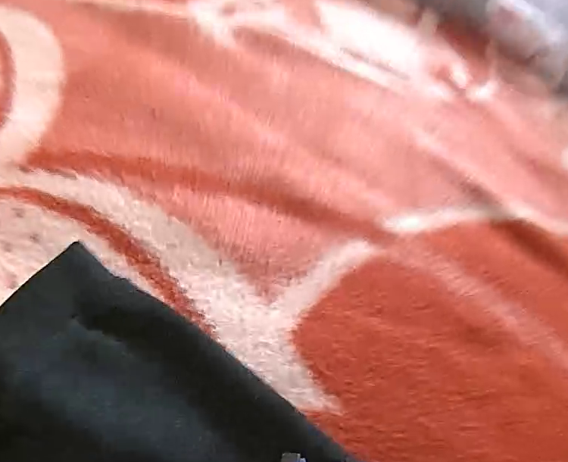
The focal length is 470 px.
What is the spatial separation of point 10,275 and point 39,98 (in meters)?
0.196

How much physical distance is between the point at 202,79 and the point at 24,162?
0.201m

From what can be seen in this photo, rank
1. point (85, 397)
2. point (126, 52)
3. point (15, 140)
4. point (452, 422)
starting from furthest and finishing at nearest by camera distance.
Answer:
1. point (126, 52)
2. point (15, 140)
3. point (452, 422)
4. point (85, 397)

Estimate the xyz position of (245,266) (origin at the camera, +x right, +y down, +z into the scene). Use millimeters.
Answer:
(-28, 26, 337)

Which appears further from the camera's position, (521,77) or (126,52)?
(521,77)

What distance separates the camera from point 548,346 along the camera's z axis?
1.265ft

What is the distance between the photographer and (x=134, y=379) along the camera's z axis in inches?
8.19

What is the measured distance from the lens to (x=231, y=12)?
0.587 meters

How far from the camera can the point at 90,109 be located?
393mm

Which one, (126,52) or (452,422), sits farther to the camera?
(126,52)

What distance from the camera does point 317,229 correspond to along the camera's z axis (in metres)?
0.381

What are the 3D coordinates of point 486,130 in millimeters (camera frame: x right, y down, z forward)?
(279, -156, 615)

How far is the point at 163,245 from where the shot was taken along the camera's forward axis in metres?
0.327

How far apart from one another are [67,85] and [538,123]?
0.711m

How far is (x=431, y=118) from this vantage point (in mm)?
571

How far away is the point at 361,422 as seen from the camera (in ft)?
0.933

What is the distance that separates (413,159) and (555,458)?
0.332 meters

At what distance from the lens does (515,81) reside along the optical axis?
81.6cm

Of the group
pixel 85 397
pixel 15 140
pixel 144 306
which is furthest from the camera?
pixel 15 140

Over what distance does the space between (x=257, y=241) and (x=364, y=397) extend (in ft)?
0.459

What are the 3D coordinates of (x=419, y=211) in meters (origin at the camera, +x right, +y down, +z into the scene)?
(0.129, -0.022, 0.439)

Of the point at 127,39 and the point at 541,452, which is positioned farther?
the point at 127,39

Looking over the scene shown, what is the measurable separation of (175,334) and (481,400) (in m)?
0.243
